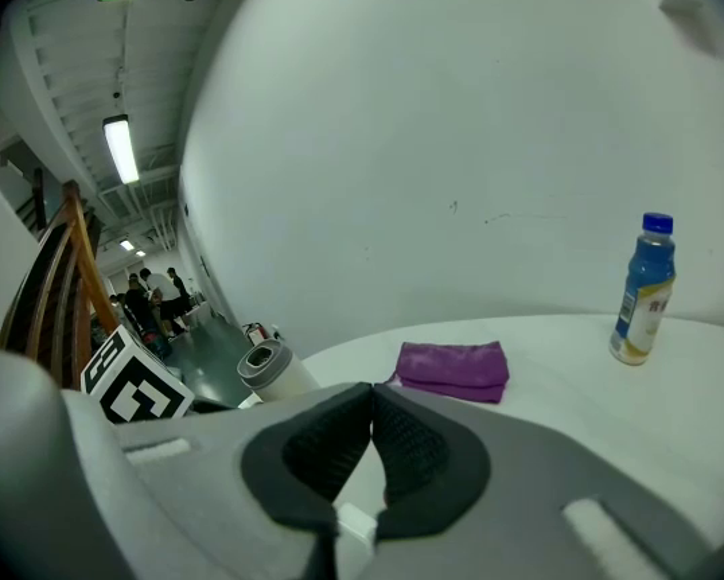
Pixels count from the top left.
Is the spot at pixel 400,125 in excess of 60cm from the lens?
no
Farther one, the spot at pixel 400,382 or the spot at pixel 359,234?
The spot at pixel 359,234 is more distant.
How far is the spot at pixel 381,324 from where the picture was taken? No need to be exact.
64cm from the camera.
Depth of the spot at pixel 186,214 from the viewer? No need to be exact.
Approximately 248cm.
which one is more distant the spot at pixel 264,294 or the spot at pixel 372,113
The spot at pixel 264,294 is further away.
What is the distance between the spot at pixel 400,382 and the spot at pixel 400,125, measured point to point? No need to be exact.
It's about 48cm.
